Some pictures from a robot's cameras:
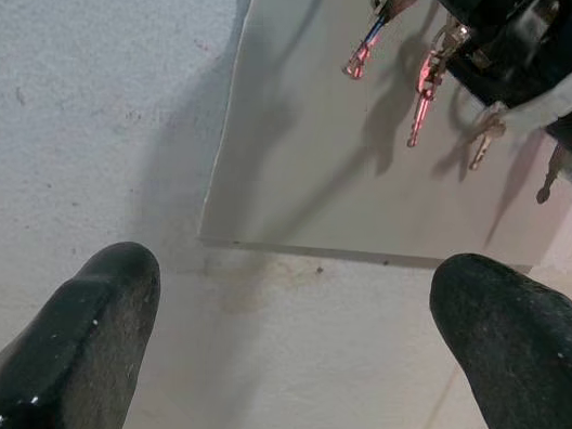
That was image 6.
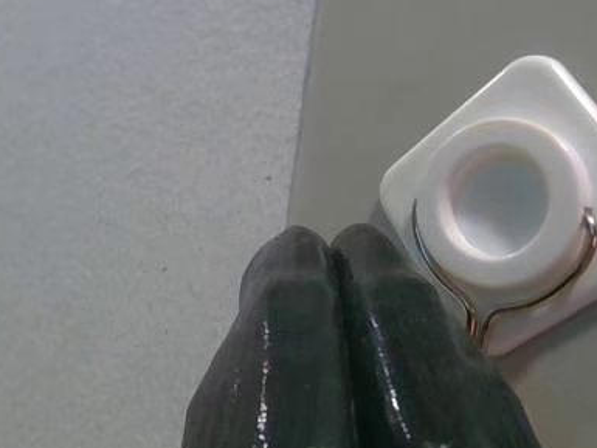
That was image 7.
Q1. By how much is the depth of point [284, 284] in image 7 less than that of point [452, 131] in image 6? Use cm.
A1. 21.1 centimetres

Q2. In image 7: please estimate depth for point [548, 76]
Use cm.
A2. about 10.4 centimetres

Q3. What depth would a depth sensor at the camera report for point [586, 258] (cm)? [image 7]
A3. about 9.7 centimetres

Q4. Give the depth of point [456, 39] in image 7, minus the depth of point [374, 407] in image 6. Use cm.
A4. -27.2 centimetres

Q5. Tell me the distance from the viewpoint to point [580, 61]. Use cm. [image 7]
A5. about 10.3 centimetres

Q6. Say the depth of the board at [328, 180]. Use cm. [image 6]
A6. about 27.2 centimetres

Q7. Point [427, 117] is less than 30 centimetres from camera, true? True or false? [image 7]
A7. true

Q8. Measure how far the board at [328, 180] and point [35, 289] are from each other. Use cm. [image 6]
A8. about 18.1 centimetres

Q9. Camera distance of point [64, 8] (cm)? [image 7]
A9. about 23.8 centimetres

